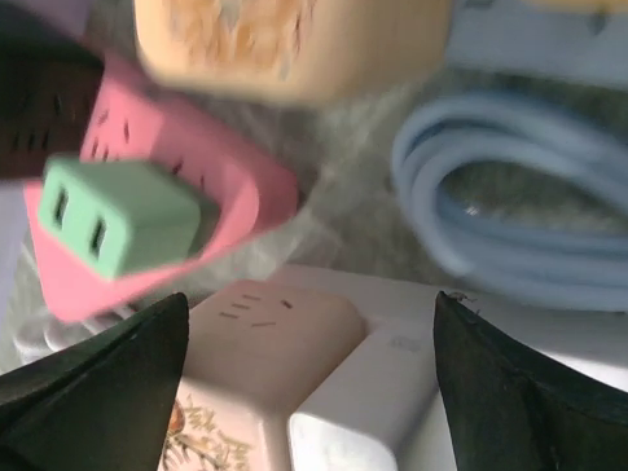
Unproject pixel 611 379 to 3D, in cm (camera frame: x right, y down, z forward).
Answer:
(7.8, 3.8, 12.9)

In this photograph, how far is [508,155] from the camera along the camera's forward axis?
0.150 metres

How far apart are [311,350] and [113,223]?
2.79 inches

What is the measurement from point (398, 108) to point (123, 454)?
0.133 meters

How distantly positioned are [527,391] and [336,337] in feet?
0.263

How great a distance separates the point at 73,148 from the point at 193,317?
0.338 feet

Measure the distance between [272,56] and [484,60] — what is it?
2.78 inches

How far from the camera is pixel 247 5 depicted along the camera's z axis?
0.312 ft

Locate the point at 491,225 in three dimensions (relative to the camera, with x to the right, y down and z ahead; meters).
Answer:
(0.055, -0.003, 0.155)

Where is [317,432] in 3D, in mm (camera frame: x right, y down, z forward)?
(1, 47, 119)

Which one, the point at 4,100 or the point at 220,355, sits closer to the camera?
the point at 220,355

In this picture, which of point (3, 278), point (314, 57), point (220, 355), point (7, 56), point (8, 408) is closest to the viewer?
point (8, 408)

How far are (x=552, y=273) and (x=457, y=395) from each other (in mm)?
49

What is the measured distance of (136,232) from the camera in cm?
15.7

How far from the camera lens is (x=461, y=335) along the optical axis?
0.116 meters

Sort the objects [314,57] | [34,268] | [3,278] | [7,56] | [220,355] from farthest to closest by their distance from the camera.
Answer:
[3,278], [34,268], [7,56], [220,355], [314,57]

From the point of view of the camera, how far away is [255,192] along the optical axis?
0.618ft

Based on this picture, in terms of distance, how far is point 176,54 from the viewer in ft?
0.352

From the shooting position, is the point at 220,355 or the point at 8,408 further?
the point at 220,355

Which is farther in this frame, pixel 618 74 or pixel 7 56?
pixel 7 56

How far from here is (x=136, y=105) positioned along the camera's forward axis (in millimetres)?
204

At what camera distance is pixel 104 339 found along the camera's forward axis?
107mm

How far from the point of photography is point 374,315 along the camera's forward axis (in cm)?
16.7
